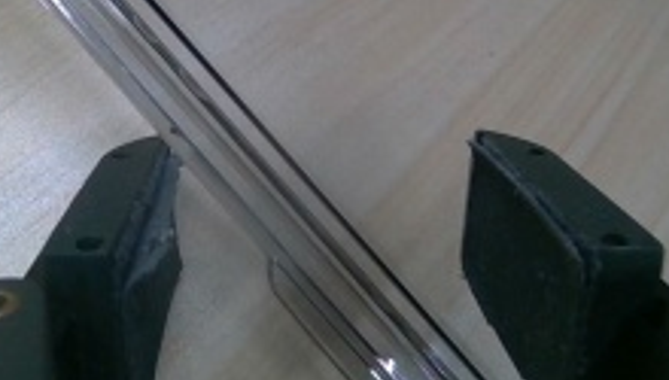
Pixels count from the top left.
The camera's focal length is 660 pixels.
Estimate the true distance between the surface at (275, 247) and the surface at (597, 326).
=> Roughly 5.9 centimeters
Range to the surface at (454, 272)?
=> Roughly 12.9 centimeters
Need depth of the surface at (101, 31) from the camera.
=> Roughly 11.8 centimeters
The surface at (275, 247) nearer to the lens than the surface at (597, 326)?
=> No
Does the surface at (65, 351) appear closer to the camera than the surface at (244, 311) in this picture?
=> Yes
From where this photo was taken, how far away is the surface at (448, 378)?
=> Roughly 12.2 centimeters
